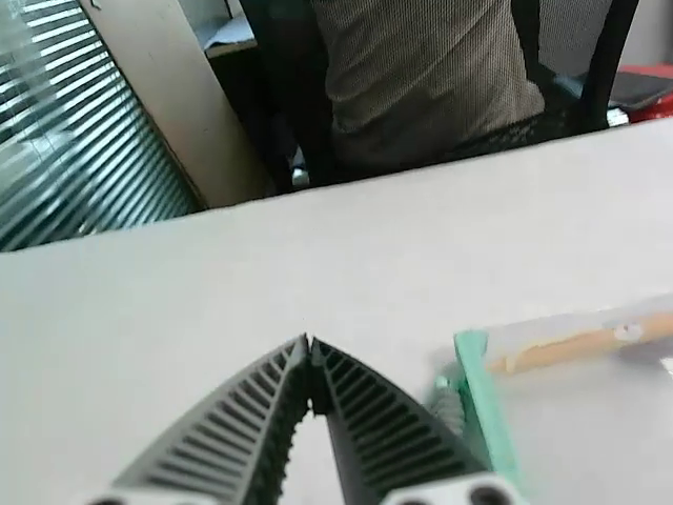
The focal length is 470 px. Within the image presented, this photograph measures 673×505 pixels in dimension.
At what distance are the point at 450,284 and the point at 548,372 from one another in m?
0.09

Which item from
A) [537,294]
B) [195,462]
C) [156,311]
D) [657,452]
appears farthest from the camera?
[156,311]

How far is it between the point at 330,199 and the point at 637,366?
11.33 inches

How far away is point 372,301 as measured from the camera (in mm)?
323

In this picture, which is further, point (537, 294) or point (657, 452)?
point (537, 294)

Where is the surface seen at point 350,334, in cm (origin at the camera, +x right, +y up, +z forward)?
(0.9, -4.8, 30.5)

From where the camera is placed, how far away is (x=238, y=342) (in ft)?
1.09

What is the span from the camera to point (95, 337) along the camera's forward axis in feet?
1.30

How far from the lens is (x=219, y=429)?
3.67 inches

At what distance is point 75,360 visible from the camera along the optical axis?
14.89 inches

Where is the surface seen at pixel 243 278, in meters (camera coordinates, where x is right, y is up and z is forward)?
(-0.077, -0.016, 0.395)

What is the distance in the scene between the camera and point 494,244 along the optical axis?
0.33 meters

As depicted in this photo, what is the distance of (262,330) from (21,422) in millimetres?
185

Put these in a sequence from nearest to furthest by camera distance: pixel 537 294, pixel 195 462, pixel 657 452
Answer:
pixel 195 462
pixel 657 452
pixel 537 294

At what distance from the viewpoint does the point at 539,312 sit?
0.900ft

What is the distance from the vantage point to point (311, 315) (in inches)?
13.03

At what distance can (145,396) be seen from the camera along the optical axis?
32.0cm

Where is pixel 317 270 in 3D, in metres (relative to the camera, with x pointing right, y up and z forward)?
(-0.015, -0.009, 0.369)

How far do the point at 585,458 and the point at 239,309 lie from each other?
0.24m

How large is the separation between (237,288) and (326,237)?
0.09 meters

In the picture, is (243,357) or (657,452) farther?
(243,357)

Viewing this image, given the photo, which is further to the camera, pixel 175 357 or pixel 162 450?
pixel 175 357

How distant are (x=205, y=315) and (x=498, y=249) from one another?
22.4 centimetres
